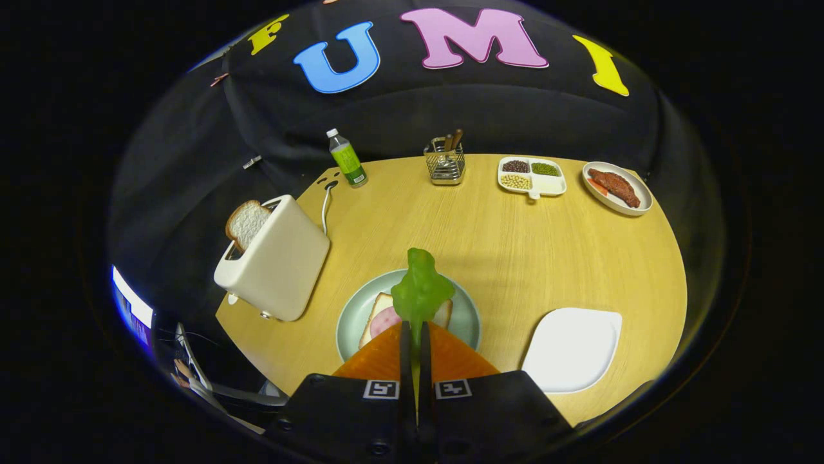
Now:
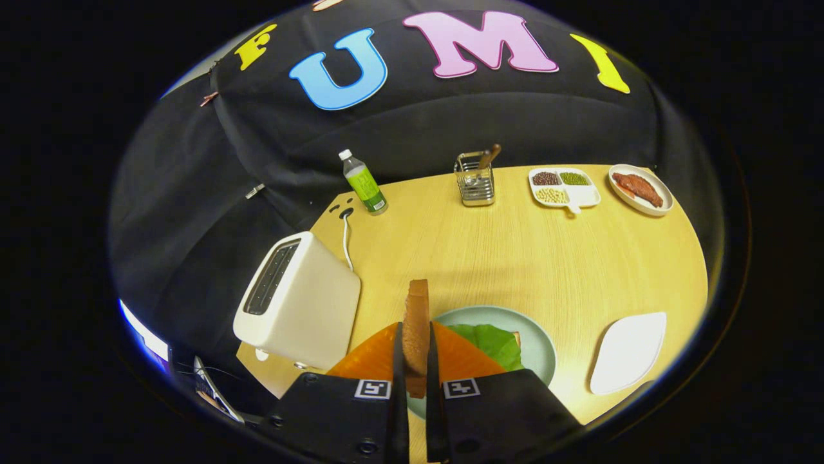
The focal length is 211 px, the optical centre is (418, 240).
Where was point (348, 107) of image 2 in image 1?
[342, 91]
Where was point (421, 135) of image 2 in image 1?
[406, 118]
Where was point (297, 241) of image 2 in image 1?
[277, 202]
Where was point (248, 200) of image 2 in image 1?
[244, 170]
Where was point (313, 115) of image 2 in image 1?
[310, 96]
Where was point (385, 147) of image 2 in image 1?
[373, 127]
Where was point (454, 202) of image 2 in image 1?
[425, 180]
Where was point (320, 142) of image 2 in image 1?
[314, 121]
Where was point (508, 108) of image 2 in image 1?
[492, 99]
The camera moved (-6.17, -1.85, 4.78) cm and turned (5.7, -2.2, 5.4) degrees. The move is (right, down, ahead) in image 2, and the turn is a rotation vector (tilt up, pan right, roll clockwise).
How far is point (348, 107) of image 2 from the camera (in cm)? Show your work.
Same point in image 1: (342, 91)
Lens distortion: too large to triangulate
Estimated depth ≈ 50.2 cm
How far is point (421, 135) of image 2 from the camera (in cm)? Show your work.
Same point in image 1: (406, 118)
Lens distortion: too large to triangulate
Estimated depth ≈ 55.3 cm
